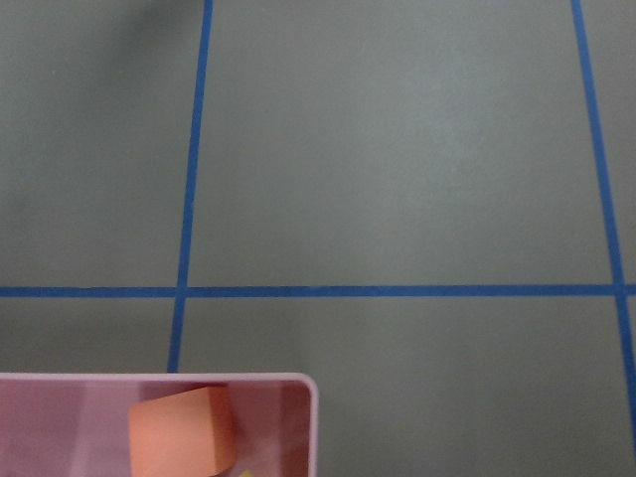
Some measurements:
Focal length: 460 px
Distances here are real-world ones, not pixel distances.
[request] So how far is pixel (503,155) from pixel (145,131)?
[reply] Roughly 356 mm.
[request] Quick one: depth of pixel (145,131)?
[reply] Roughly 472 mm.
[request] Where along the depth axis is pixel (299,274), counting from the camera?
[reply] Roughly 415 mm.
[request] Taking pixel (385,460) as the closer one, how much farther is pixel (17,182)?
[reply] Roughly 103 mm.
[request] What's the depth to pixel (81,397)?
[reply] Roughly 395 mm.
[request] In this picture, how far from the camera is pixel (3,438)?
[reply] Roughly 390 mm.
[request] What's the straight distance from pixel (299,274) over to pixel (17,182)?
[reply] Roughly 309 mm.
